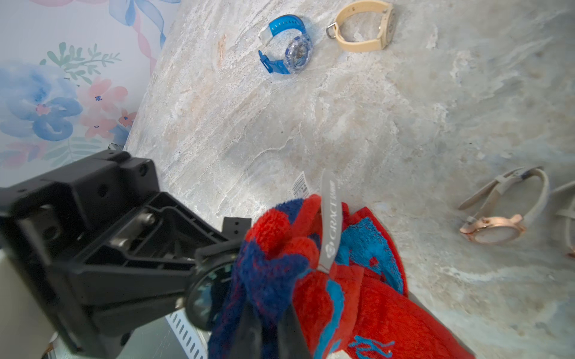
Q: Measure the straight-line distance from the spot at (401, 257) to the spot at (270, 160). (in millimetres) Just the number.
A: 188
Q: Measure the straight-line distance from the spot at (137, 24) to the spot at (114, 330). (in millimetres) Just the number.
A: 609
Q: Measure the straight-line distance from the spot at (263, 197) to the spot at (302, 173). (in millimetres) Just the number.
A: 66
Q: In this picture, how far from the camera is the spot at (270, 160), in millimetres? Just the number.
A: 290
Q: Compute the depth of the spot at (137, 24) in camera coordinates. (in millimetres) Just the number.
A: 477
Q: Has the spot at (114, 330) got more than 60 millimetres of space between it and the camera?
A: yes
